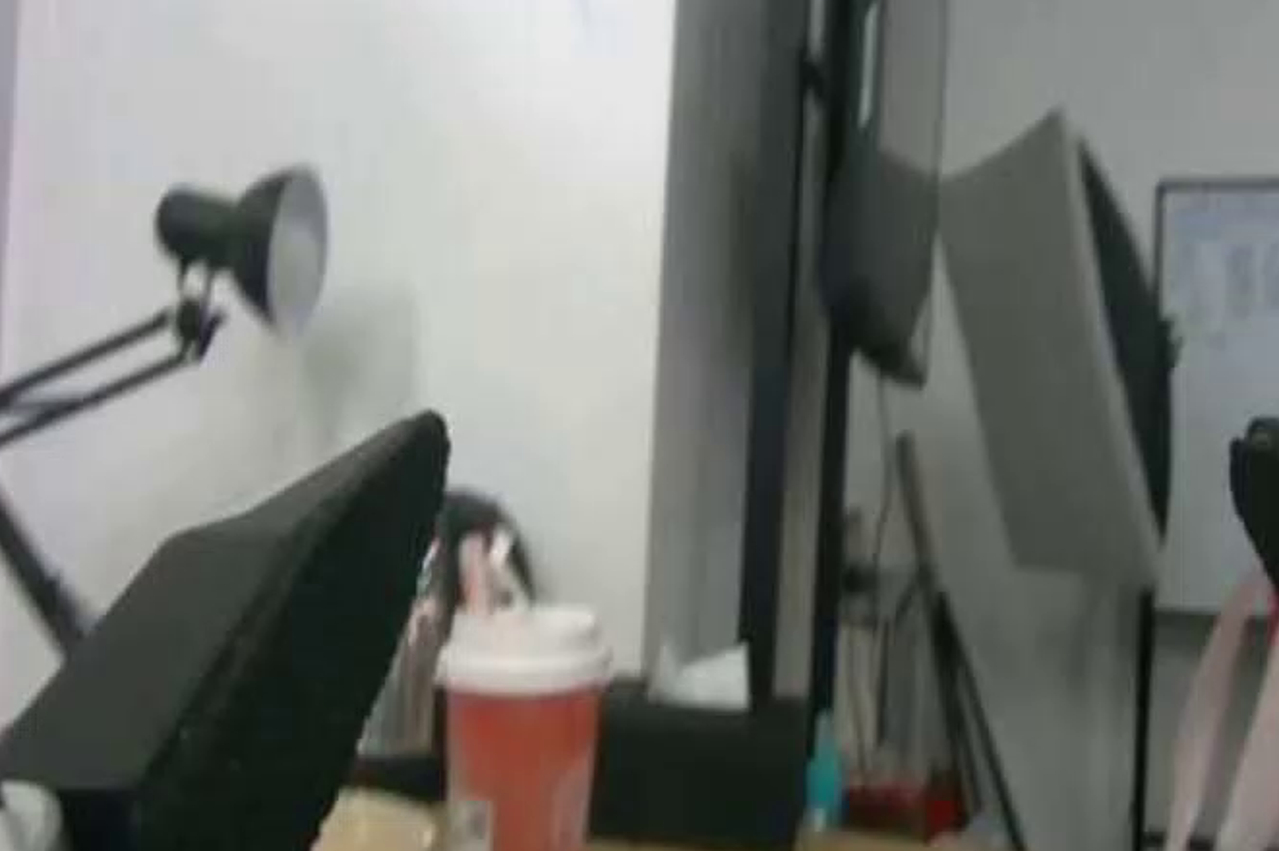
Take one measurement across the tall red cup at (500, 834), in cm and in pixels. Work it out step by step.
True span ≈ 6.7 cm
Opposite edges: (447, 834), (585, 834)
Span in the image = 585 - 447 = 138 px
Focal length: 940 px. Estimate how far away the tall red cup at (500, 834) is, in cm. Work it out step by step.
Distance = focal length · true span / span in the image = 940 · 6.7 / 138 = 45.6 cm
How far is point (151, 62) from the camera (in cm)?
111.6
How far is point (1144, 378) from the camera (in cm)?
178.2
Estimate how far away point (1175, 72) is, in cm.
284.5
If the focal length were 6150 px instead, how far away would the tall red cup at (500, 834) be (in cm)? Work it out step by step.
Distance = focal length · true span / span in the image = 6150 · 6.7 / 138 = 298.6 cm
